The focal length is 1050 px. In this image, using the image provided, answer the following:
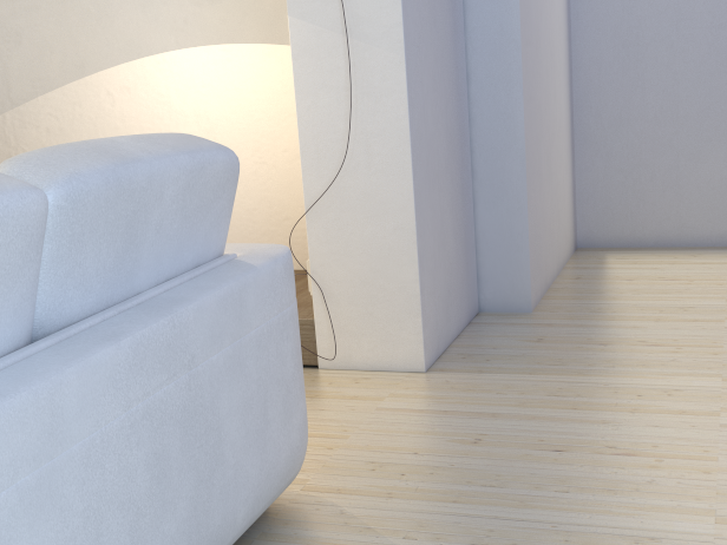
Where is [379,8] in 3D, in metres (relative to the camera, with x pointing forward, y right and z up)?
(2.98, 0.04, 0.75)

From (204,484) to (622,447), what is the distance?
112 centimetres

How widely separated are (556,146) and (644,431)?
192 cm

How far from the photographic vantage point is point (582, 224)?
4833 mm

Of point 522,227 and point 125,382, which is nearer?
point 125,382

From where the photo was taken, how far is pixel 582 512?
2182 millimetres

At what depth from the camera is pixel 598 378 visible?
302 cm

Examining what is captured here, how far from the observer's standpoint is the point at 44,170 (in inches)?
63.7

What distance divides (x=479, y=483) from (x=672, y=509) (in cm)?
42

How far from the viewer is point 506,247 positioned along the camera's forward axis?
12.4 feet

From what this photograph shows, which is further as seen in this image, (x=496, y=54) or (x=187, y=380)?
(x=496, y=54)

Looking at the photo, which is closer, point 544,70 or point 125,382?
point 125,382

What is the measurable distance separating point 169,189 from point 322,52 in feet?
4.27

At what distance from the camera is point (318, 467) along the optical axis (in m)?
2.52

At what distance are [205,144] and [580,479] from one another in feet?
3.63

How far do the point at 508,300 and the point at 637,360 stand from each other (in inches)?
29.0

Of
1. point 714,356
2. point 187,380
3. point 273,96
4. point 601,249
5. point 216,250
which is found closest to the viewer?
point 187,380

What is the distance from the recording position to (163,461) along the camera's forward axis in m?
1.71

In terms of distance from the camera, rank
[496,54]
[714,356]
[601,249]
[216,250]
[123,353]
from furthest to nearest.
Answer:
[601,249]
[496,54]
[714,356]
[216,250]
[123,353]

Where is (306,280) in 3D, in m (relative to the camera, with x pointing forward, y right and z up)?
(3.84, -0.21, -0.03)

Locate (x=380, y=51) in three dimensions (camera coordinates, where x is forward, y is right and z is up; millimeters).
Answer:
(3010, 49, 634)

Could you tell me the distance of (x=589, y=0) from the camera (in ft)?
15.1

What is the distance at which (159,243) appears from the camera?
75.3 inches
